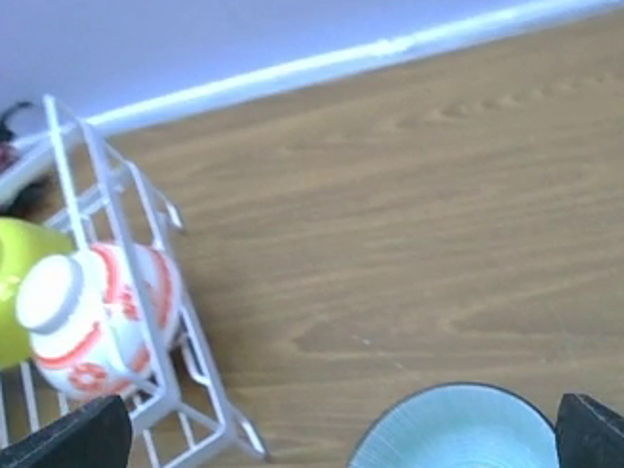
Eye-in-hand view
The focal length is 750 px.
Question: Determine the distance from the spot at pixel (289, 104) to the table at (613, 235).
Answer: Straight line: 30.3 cm.

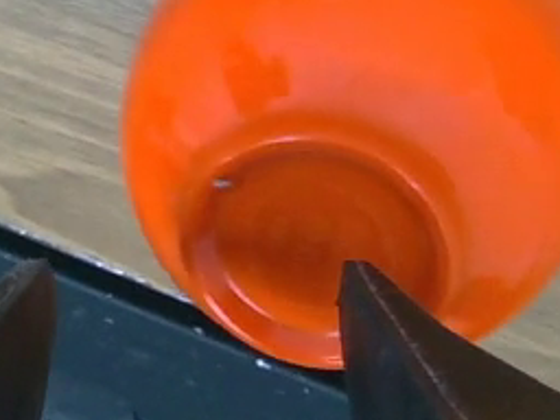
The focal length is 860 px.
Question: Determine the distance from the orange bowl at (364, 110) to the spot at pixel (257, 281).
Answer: Straight line: 4.0 cm.

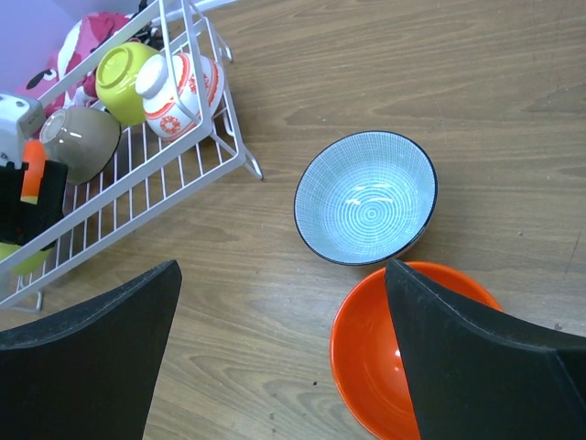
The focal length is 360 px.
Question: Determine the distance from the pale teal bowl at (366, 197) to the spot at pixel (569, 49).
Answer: Straight line: 20.9 cm.

